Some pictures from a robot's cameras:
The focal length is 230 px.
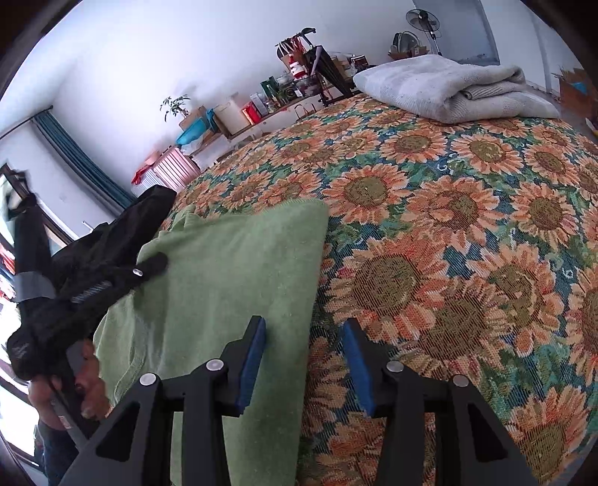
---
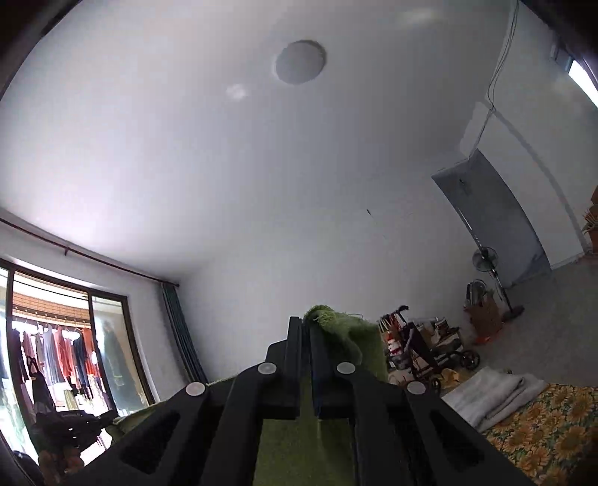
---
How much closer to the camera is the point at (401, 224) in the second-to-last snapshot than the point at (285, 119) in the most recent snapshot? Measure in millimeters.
1471mm.
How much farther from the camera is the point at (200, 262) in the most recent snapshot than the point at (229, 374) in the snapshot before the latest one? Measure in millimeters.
2936mm.
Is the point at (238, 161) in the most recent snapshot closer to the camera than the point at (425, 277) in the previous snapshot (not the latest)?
Nope.
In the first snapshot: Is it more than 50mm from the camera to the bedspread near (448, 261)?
Yep.
